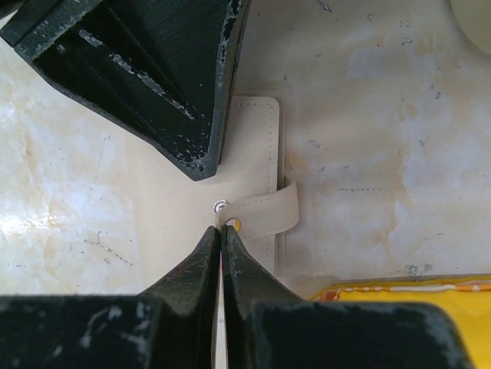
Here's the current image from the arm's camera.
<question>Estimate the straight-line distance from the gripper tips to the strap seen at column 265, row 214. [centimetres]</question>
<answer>approx. 2.2 cm</answer>
